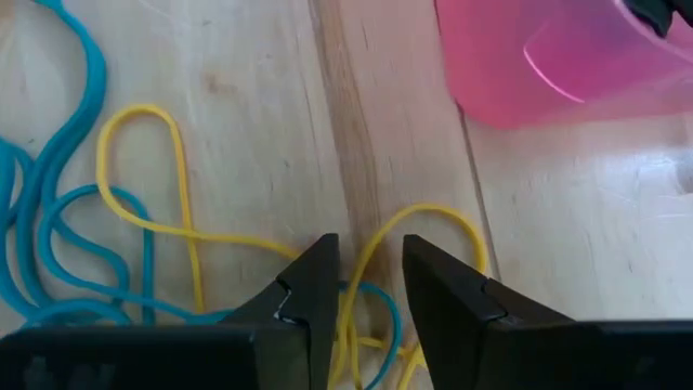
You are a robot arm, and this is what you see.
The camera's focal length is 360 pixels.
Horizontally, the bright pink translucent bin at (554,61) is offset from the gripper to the right.
